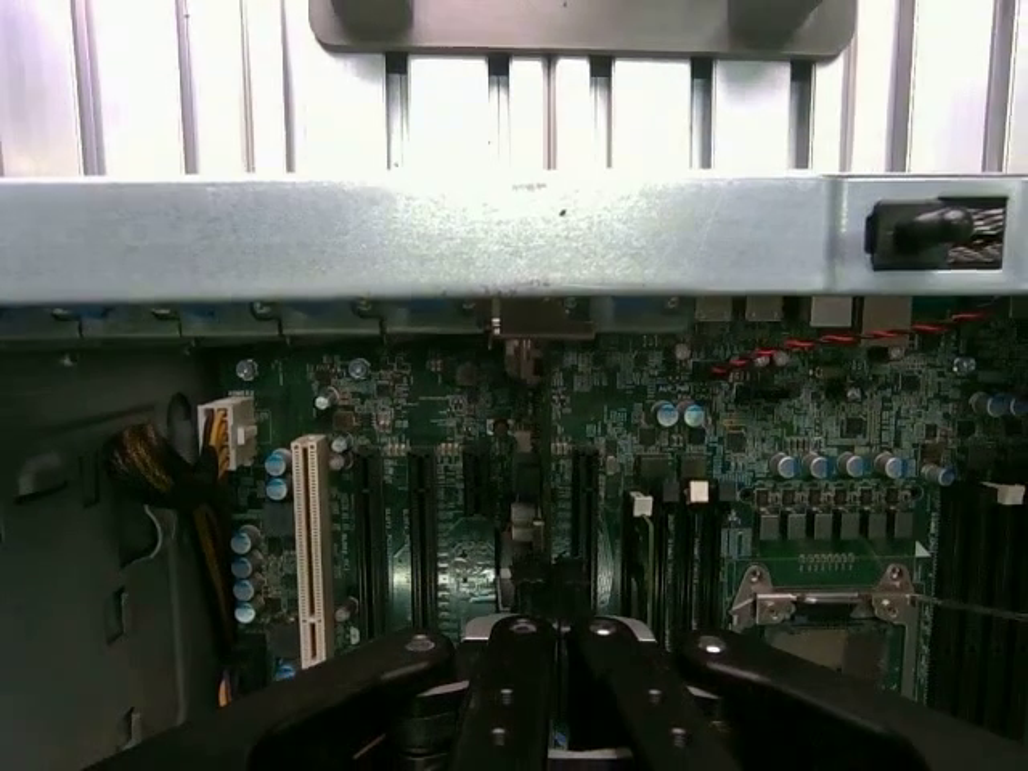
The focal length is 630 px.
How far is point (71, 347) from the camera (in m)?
0.162
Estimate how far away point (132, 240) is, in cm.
8.5
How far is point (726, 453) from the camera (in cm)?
24.1
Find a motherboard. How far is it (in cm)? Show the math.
Position in the image: (744, 469)
Opposite edges: (235, 500), (943, 500)
Size in pixels = 943 - 235 = 708 px
Physical size: about 27.4 cm
Distance = focal length * physical size / size in pixels = 630 * 27.4 / 708 = 24.4 cm
